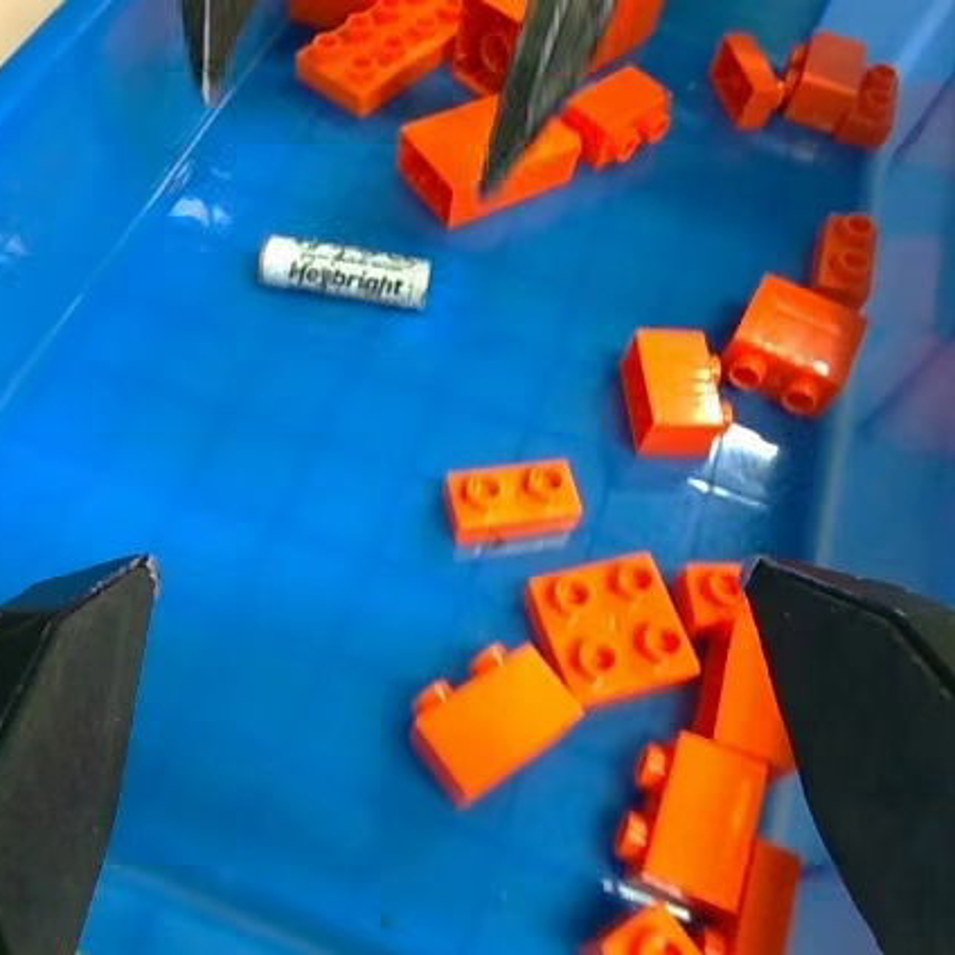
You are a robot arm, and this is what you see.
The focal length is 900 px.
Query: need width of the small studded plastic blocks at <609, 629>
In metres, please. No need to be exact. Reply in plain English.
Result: A grasp on the small studded plastic blocks at <609, 629> requires a jaw opening of about 0.03 metres.
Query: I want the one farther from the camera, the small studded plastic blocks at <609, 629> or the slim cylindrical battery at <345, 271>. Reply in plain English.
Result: Of the small studded plastic blocks at <609, 629> and the slim cylindrical battery at <345, 271>, the one with the larger depth is the slim cylindrical battery.
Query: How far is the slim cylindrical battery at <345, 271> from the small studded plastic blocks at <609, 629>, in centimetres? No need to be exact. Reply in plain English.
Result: A straight line from the slim cylindrical battery at <345, 271> to the small studded plastic blocks at <609, 629> would be 11 centimetres long.
